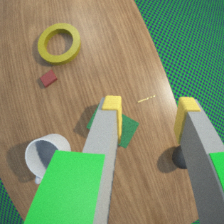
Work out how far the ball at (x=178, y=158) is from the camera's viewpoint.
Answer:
Its depth is about 0.35 metres.
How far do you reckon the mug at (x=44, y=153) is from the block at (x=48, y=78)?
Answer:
Straight line: 0.18 metres.
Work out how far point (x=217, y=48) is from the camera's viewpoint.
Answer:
About 1.37 metres.
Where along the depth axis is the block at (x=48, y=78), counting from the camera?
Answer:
It's about 0.37 metres away.
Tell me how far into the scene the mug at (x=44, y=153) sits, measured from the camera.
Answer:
Roughly 0.37 metres.
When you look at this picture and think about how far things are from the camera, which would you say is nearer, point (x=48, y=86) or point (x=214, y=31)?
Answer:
Point (x=48, y=86).
